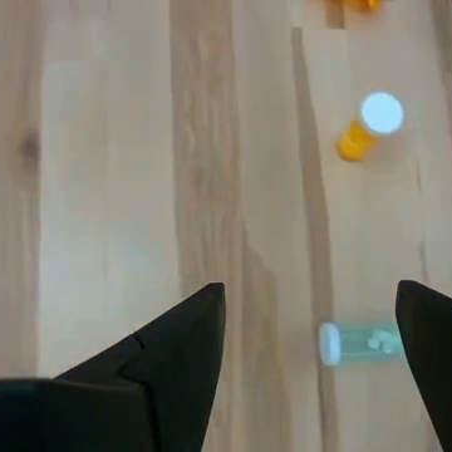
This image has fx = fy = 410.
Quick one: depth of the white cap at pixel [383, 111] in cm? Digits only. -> 24.5
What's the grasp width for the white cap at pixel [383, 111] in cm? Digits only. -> 2.6
